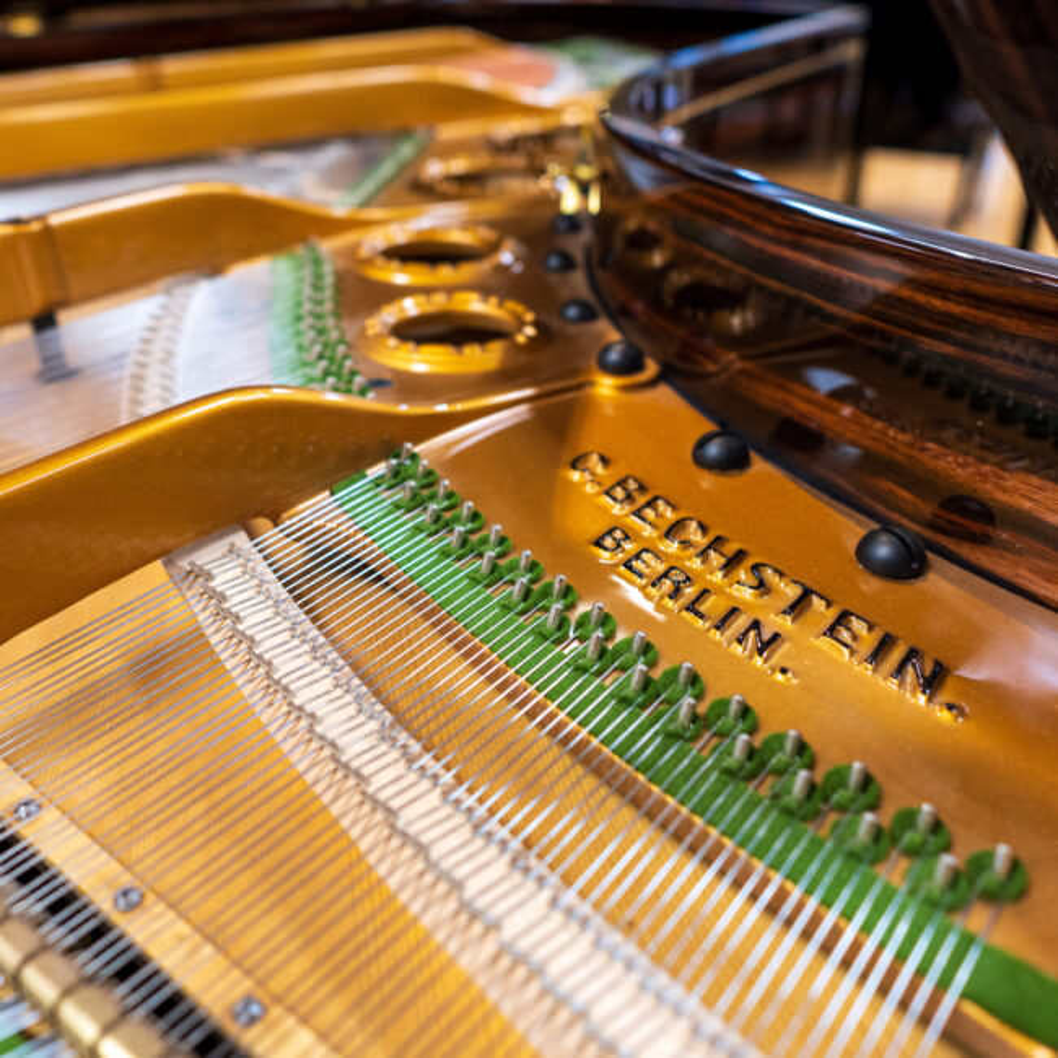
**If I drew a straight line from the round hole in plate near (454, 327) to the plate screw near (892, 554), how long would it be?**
290mm.

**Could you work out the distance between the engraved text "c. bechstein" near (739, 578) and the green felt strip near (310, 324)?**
282mm.

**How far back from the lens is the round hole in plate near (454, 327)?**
782mm.

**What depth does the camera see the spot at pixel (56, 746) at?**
541mm.

